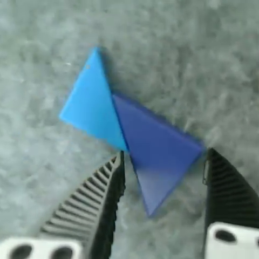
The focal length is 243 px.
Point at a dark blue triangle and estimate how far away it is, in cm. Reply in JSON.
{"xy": [156, 156], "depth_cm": 11.7}
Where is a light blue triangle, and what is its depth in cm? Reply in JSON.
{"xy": [91, 105], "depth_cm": 10.8}
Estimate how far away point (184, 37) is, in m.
0.109
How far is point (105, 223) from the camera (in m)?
0.087
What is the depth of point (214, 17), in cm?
10.8
